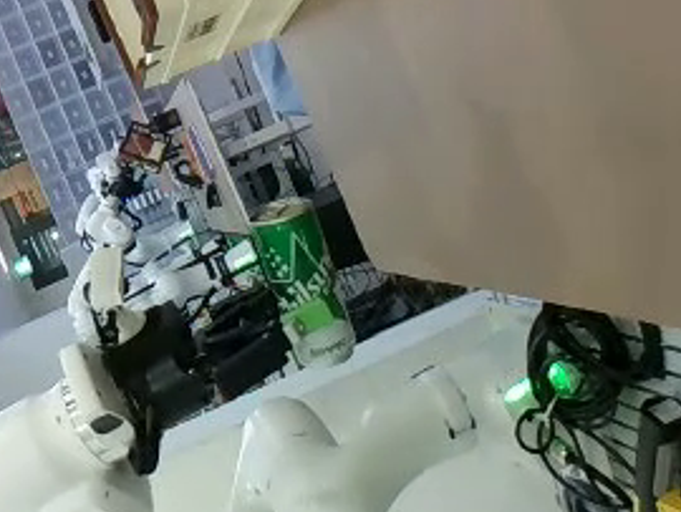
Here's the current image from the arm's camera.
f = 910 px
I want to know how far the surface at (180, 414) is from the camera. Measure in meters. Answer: The depth is 0.736 m.
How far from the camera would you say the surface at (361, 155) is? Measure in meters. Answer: The surface at (361, 155) sits about 1.107 m away.
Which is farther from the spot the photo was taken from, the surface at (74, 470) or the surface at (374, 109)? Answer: Farther: the surface at (374, 109)
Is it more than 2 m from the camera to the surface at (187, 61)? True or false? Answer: false
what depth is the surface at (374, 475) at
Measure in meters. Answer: It's roughly 1.046 m from the lens.
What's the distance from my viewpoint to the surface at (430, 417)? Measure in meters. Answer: About 1.068 m.
